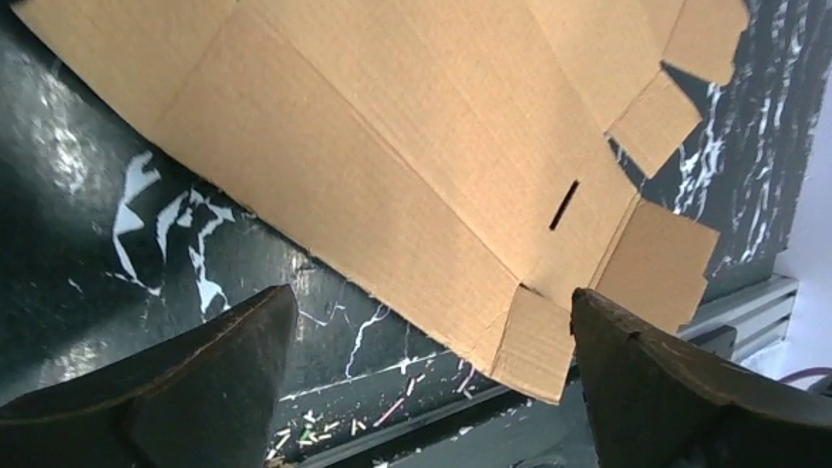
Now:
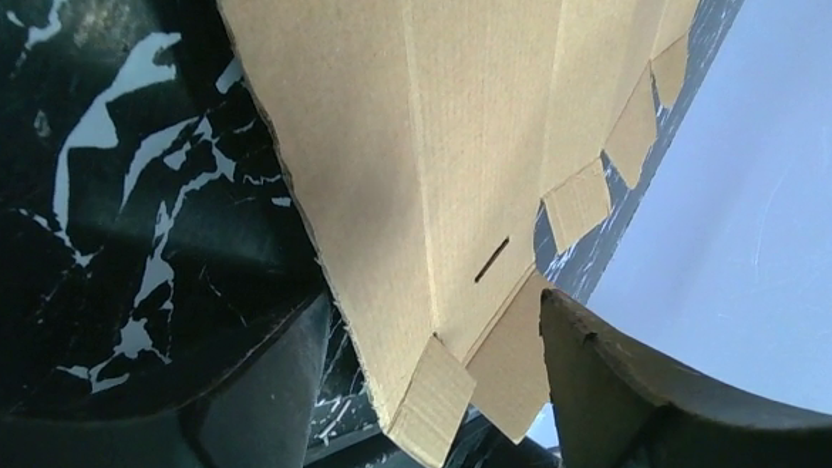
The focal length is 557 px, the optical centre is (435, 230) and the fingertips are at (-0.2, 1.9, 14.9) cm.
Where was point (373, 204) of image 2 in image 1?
[351, 201]
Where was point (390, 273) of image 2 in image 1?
[408, 247]
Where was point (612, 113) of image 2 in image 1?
[651, 24]
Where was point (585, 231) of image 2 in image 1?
[673, 146]
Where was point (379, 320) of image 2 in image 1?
[413, 285]
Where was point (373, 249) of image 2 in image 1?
[373, 233]
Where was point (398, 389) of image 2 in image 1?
[486, 337]
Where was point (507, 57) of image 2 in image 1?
[459, 40]
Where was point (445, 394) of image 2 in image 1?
[546, 335]
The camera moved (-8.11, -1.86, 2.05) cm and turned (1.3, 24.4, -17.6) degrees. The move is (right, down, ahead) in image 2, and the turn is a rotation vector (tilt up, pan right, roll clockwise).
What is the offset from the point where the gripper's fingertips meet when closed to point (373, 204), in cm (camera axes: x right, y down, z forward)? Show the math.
In image 1: (351, 201)
Lens distortion: small
With the camera's turn undone = (351, 201) rotated by (-1.3, -24.4, 17.6) degrees = (93, 141)
Parallax in x = 93 - 373 = -280 px
Pixels from centre = 93 - 435 = -342 px
Depth = (focal length * move right - pixels from centre * move ahead) / parallax = (557 * (-8.11) - (-342) * 2.05) / (-280) = (-4517.27 - (-701.1)) / (-280) = -3816.17 / (-280) = 13.6 cm
Right of the camera = (x - centre x) * depth / focal length = (373 - 435) * 13.6 / 557 = -1.5 cm
Down from the camera = (y - centre y) * depth / focal length = (204 - 230) * 13.6 / 557 = -0.6 cm
From the fingertips = (right, down, depth) - fingertips = (-1.5, -0.6, 13.6) - (-0.2, 1.9, 14.9) = (-1.3, -2.5, -1.3) cm
Would the fingertips close on that exact spot? no
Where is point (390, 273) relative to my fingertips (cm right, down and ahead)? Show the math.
In image 1: (408, 247)
Lens distortion: small
With the camera's turn undone = (408, 247) rotated by (-1.3, -24.4, 17.6) degrees = (146, 213)
Parallax in x = 146 - 390 = -244 px
Pixels from centre = 146 - 435 = -289 px
Depth = (focal length * move right - pixels from centre * move ahead) / parallax = (557 * (-8.11) - (-289) * 2.05) / (-244) = (-4517.27 - (-592.45)) / (-244) = -3924.82 / (-244) = 16.1 cm
Right of the camera = (x - centre x) * depth / focal length = (390 - 435) * 16.1 / 557 = -1.3 cm
Down from the camera = (y - centre y) * depth / focal length = (273 - 230) * 16.1 / 557 = 1.2 cm
From the fingertips = (right, down, depth) - fingertips = (-1.3, 1.2, 16.1) - (-0.2, 1.9, 14.9) = (-1.1, -0.7, 1.2) cm
Would the fingertips close on that exact spot? maybe
